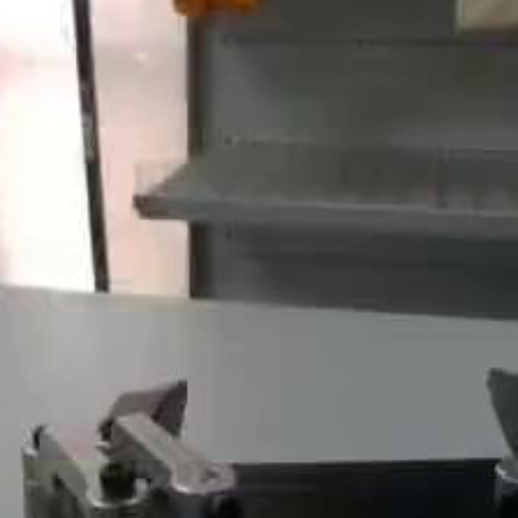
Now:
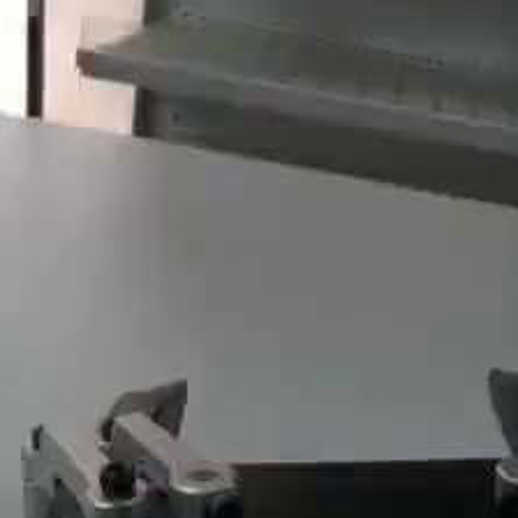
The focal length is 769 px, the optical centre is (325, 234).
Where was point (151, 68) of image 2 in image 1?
[202, 202]
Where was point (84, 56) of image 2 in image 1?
[139, 200]
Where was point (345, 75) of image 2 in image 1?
[387, 183]
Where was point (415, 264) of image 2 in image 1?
[485, 408]
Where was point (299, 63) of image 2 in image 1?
[341, 177]
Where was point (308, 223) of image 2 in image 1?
[377, 374]
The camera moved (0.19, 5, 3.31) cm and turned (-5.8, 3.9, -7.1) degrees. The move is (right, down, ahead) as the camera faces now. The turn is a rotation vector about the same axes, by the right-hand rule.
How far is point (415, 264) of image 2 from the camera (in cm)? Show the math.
Same point in image 1: (485, 408)
Lens distortion: small
With the camera's turn undone = (485, 408) rotated by (5.8, -3.9, 7.1) degrees = (412, 341)
Parallax in y = 341 - 264 = 77 px
Pixels from centre = 341 - 234 = 107 px
Depth = (focal length * move down - pixels from centre * move ahead) / parallax = (769 * 5 - 107 * 3.31) / 77 = (3845 - 354.17) / 77 = 3490.83 / 77 = 45.3 cm
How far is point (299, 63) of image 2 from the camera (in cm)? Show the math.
Same point in image 1: (341, 177)
Lens distortion: small
With the camera's turn undone = (341, 177) rotated by (5.8, -3.9, 7.1) degrees = (300, 97)
Parallax in y = 97 - 63 = 34 px
Pixels from centre = 97 - 234 = -137 px
Depth = (focal length * move down - pixels from centre * move ahead) / parallax = (769 * 5 - (-137) * 3.31) / 34 = (3845 - (-453.47)) / 34 = 4298.47 / 34 = 126.4 cm
